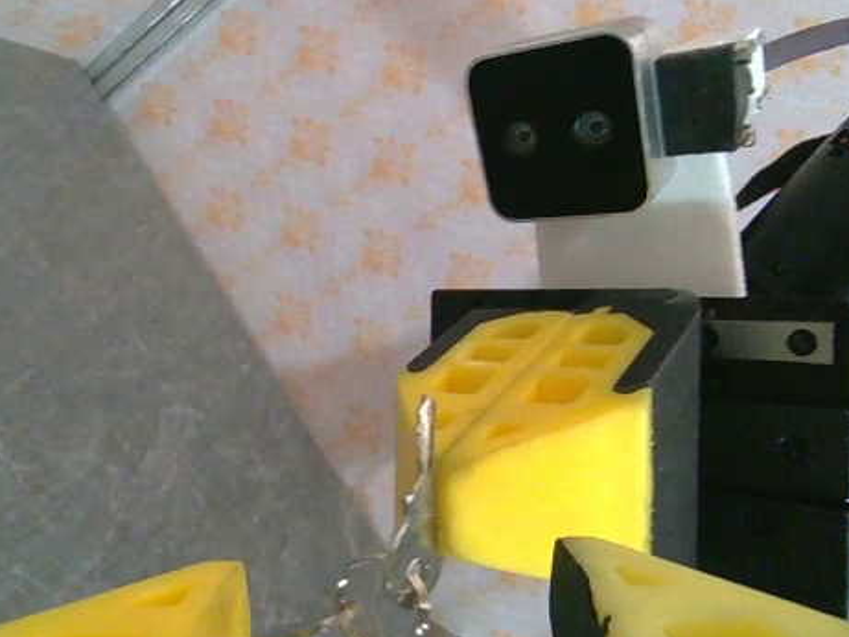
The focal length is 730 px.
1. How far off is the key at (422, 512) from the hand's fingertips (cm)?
~1.7 cm
